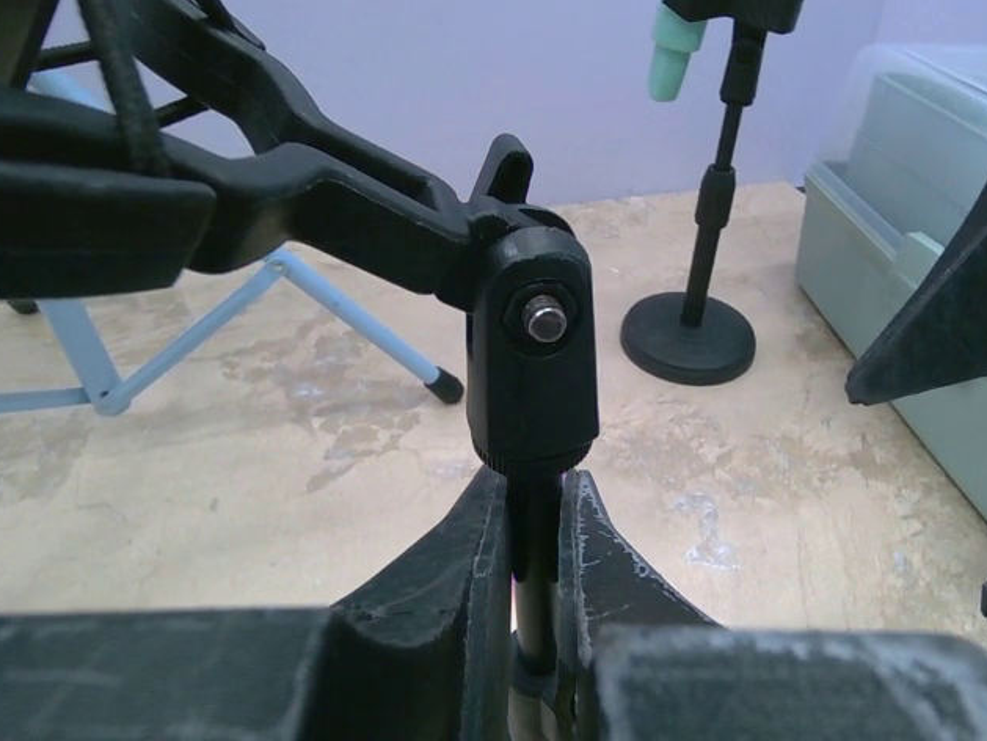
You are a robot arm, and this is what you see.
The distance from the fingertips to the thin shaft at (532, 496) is 3.2 cm.
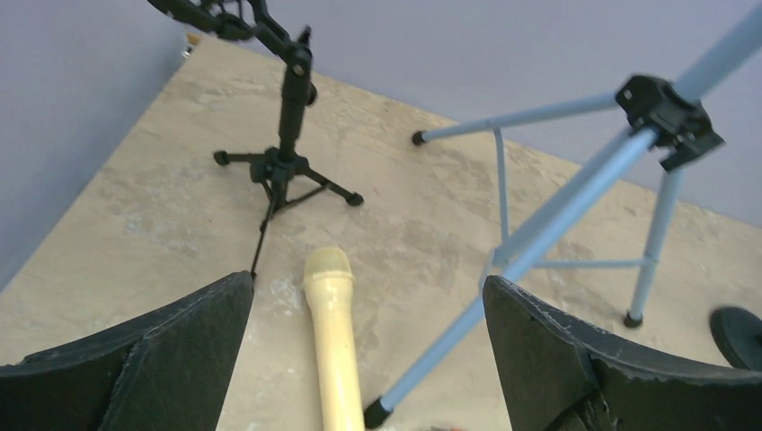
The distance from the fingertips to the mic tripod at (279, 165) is 22.0 cm.
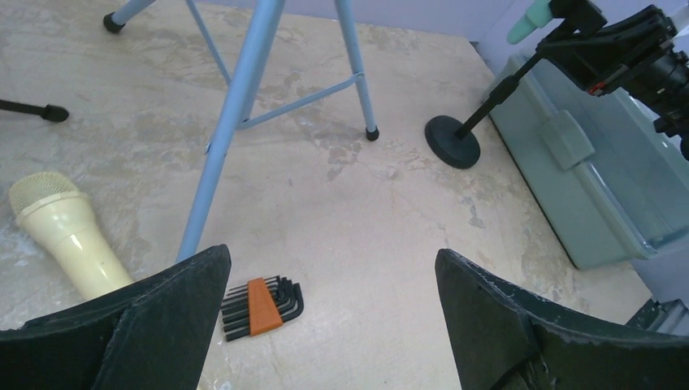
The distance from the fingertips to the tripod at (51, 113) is 35.3 cm.
